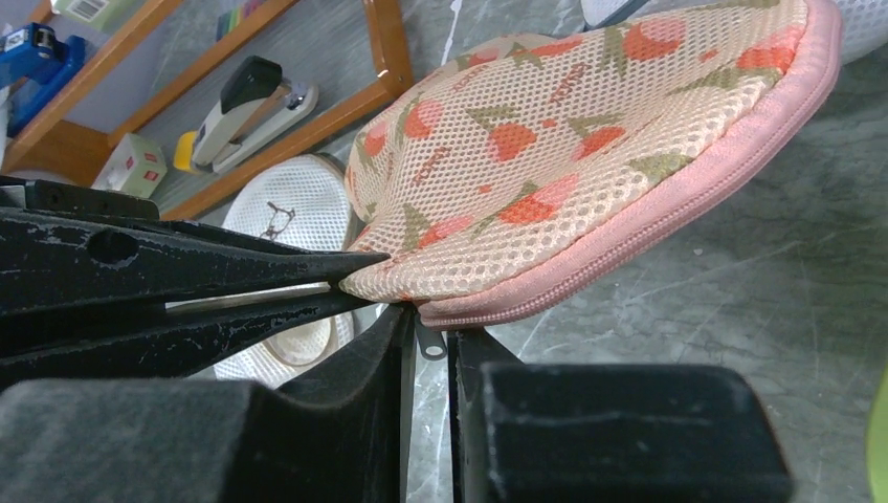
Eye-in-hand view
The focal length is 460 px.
Which way across the photo must the bag @ column 586, row 126 be dragged so that it reaches the stapler @ column 246, row 100? Answer right or left. Answer: left
To get the stapler @ column 246, row 100 over to the bag @ column 586, row 126, would it have to move closer to the camera or farther from the camera? Answer: closer
